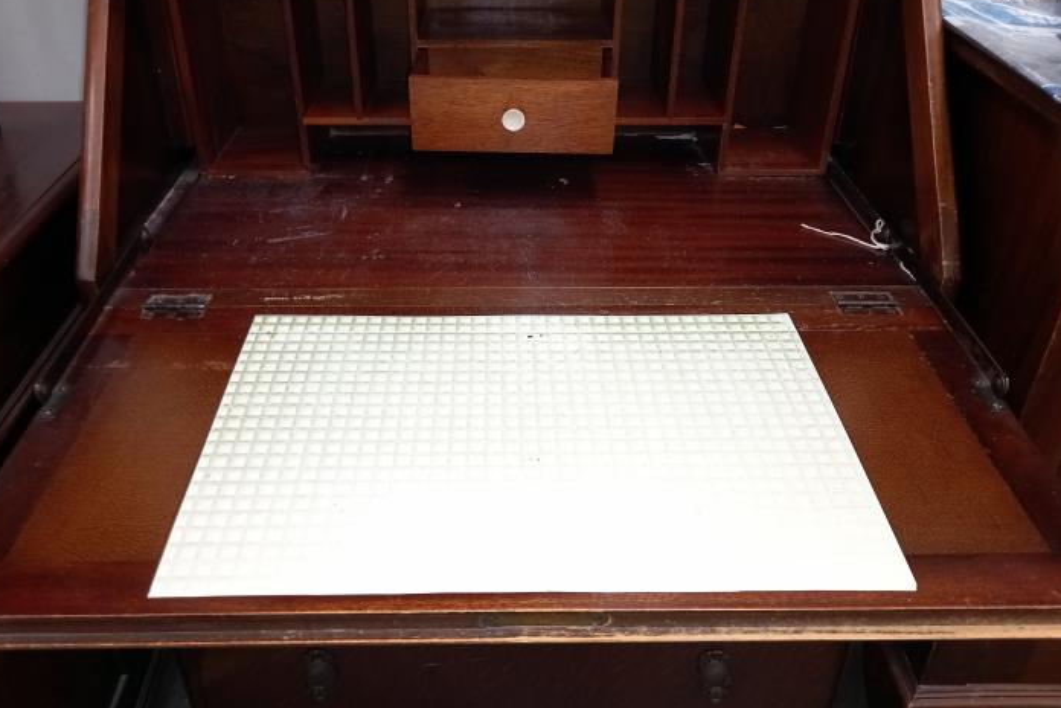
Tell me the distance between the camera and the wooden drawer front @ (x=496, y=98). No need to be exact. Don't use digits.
one hundred seventeen centimetres

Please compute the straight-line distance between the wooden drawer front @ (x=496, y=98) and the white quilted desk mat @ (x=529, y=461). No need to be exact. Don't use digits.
forty-three centimetres

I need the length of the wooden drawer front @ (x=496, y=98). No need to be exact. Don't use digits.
twenty-one centimetres

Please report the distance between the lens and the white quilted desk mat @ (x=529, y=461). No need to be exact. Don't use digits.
eighty-eight centimetres

